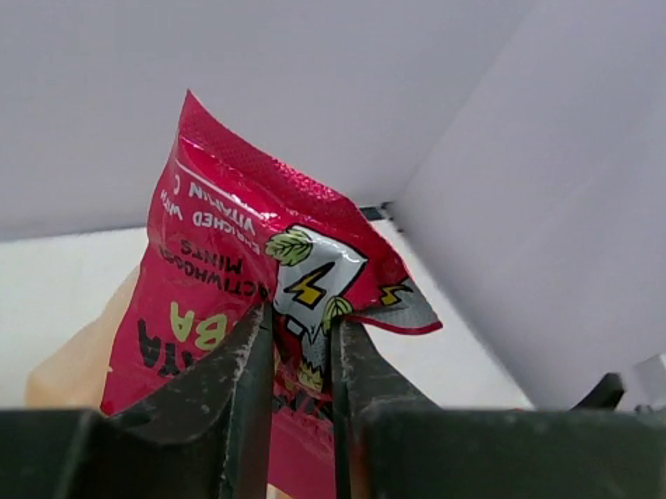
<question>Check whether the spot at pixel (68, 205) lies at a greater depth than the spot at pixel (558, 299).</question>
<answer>No</answer>
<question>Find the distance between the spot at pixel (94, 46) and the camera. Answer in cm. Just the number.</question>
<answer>52.5</answer>
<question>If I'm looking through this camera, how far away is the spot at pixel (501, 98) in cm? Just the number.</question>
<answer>87.1</answer>
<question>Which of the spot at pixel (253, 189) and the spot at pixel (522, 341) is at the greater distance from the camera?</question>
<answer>spot at pixel (522, 341)</answer>
